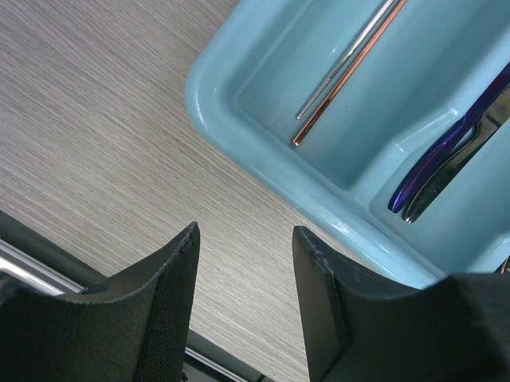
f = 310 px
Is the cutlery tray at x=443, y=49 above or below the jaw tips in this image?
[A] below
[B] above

B

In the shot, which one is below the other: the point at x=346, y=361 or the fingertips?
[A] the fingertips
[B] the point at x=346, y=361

B

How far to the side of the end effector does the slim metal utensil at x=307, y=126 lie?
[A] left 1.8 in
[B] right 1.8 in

B

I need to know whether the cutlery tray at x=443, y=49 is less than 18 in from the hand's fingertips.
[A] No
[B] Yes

B

